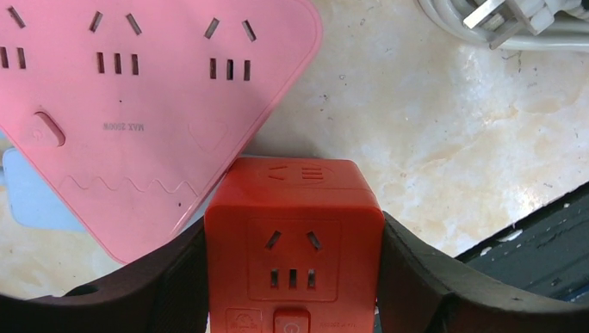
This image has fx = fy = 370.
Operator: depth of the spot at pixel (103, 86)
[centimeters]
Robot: About 14.1 centimeters
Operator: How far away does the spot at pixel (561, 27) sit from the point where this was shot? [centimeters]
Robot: About 17.4 centimeters
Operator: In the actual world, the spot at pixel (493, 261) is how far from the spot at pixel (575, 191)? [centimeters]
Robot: About 6.3 centimeters
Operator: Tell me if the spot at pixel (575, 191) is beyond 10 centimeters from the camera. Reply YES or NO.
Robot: YES
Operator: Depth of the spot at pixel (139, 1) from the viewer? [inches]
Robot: About 5.2 inches
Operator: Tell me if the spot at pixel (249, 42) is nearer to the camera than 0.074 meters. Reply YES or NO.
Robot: NO
